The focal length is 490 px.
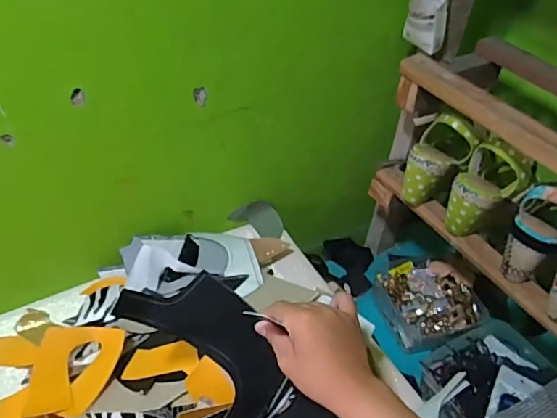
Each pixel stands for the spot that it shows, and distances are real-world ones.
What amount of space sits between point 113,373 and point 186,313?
194 millimetres

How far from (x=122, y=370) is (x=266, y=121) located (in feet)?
1.311

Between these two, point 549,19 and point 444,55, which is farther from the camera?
point 549,19

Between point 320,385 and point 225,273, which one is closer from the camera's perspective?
point 320,385

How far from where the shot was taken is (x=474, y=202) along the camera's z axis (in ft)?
2.128

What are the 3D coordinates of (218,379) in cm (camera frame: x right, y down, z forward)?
(-5.7, 16.3, 46.5)

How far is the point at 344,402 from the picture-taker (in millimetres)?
400

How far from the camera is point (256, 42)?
64.0cm

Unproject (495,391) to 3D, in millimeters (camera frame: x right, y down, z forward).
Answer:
(327, 274, 730)

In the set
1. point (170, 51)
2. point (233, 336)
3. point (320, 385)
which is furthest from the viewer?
point (170, 51)

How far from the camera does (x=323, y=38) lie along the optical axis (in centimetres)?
70.9

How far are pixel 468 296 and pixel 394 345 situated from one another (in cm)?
15.6

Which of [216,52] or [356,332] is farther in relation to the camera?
[216,52]

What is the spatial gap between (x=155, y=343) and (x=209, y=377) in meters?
0.184

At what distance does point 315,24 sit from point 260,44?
9.5 cm

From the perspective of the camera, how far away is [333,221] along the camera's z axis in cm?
98.8

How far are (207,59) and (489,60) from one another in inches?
18.01

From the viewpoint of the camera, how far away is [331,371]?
40.8 cm

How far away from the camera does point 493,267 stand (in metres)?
0.676

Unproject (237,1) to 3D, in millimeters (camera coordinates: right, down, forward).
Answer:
(-50, -253, 591)

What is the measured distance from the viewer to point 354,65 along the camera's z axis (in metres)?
0.774

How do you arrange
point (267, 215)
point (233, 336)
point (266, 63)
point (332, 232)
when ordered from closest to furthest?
point (233, 336), point (266, 63), point (267, 215), point (332, 232)

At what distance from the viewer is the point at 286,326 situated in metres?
0.430
